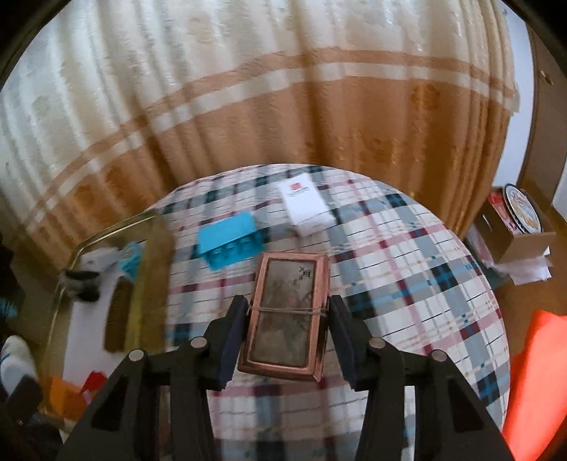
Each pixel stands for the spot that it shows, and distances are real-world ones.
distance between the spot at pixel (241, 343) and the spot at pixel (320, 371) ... 4.5 cm.
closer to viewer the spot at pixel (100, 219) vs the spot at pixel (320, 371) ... The spot at pixel (320, 371).
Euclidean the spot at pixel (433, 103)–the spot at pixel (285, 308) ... 58.6 cm.
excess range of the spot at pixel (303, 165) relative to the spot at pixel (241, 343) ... 22.1 cm.
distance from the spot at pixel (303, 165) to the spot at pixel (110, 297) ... 34.3 cm.
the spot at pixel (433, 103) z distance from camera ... 36.2 cm.
